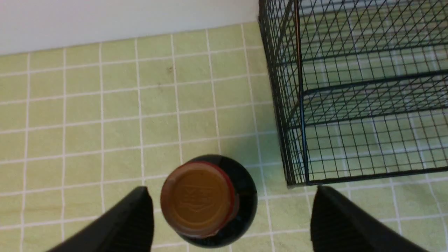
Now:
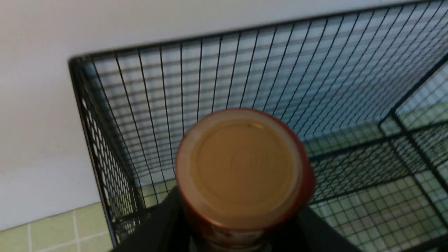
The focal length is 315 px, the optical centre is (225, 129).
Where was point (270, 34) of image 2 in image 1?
out of view
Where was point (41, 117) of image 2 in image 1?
out of view
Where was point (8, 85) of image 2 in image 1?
out of view
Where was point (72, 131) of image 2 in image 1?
out of view
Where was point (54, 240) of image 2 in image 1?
[193, 43]
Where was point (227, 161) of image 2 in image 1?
moved
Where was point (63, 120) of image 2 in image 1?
out of view
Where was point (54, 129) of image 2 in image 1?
out of view
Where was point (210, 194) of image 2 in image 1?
moved
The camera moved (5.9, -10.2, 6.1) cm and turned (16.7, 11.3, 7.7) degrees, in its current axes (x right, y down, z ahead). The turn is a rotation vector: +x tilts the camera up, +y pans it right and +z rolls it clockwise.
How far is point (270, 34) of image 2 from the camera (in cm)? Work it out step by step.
Same point in image 1: out of view, so can't triangulate
Depth ≈ 22.3 cm
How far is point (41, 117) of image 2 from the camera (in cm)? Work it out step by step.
Same point in image 1: out of view, so can't triangulate
Depth ≈ 21.5 cm
